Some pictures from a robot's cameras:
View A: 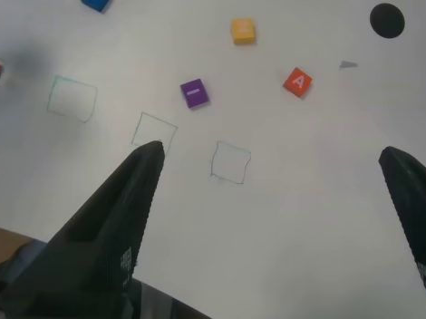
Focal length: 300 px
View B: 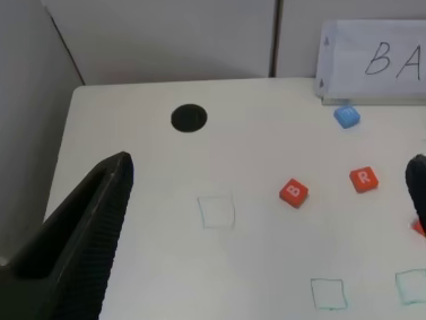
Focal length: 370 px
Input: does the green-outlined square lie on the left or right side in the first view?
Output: left
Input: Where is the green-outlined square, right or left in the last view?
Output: right
